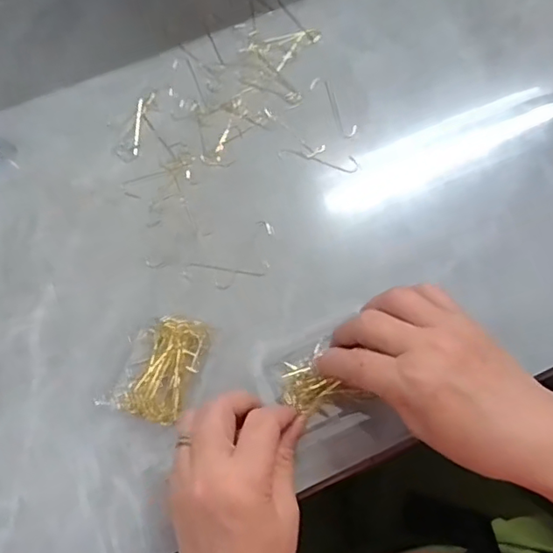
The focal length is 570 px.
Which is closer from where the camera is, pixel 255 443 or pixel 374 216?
pixel 255 443

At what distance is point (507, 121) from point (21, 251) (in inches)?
15.76

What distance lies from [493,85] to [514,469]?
1.074 feet

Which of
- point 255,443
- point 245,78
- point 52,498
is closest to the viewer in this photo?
point 255,443

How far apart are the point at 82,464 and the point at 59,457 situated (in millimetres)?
16

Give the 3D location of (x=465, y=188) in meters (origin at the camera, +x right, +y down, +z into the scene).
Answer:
(0.148, -0.068, 0.441)

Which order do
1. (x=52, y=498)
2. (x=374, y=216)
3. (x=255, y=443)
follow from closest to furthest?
1. (x=255, y=443)
2. (x=52, y=498)
3. (x=374, y=216)

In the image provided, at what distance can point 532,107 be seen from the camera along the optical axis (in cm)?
46.7

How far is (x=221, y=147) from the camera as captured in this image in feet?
1.49

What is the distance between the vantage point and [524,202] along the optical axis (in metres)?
0.44

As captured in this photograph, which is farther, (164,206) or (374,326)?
(164,206)

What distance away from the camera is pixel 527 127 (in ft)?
1.51

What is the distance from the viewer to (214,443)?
1.001 ft

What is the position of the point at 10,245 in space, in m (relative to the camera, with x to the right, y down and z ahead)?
(-0.204, -0.024, 0.434)

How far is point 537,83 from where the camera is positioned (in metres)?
0.47

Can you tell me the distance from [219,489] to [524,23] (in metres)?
0.48

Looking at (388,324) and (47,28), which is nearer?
(388,324)

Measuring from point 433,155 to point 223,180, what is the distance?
17.0cm

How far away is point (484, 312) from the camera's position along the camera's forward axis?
0.41m

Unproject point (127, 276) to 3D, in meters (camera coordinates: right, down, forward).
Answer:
(-0.110, 0.000, 0.417)

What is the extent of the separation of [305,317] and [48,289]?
19.1cm

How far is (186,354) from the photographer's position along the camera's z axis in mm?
379

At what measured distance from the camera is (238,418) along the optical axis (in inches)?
12.55
